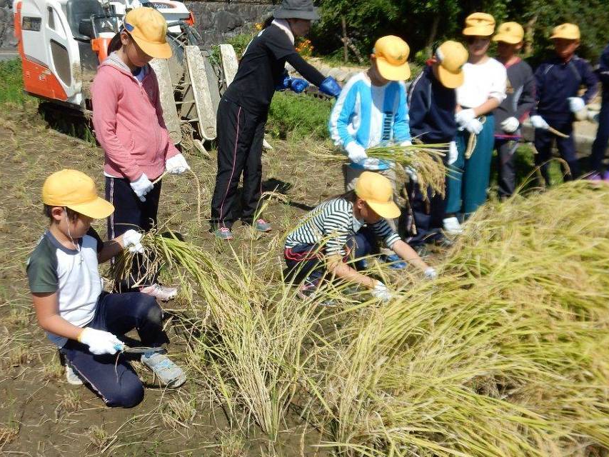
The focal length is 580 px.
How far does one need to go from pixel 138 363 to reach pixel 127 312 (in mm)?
325

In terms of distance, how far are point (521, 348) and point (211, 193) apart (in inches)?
127

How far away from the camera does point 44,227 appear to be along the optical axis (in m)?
4.32

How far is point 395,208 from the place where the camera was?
2.98 meters

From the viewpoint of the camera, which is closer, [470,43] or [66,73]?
[470,43]

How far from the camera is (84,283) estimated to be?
2546 mm

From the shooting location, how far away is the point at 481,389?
2426 millimetres

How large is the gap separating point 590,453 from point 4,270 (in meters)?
3.35

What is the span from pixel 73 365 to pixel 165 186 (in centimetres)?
292

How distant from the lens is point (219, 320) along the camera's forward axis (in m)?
2.74

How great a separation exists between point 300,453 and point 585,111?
401 cm

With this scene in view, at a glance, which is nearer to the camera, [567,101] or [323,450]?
[323,450]

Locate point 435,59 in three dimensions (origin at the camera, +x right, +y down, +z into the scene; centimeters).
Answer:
(82, -106, 368)

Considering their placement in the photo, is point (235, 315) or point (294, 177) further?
point (294, 177)

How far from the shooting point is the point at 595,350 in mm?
2224

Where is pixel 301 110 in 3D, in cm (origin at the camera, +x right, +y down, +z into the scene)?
(-3, -140, 693)

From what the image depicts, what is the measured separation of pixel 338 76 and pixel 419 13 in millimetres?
1659

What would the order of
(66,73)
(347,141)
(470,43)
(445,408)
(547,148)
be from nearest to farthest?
(445,408), (347,141), (470,43), (547,148), (66,73)

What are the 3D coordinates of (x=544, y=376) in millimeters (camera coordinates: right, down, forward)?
(916, 566, 2249)

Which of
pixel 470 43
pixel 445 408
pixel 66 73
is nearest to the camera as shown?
pixel 445 408

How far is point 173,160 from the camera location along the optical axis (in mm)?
3329

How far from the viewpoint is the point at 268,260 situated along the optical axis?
10.5 ft

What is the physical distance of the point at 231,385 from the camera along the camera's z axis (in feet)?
8.63
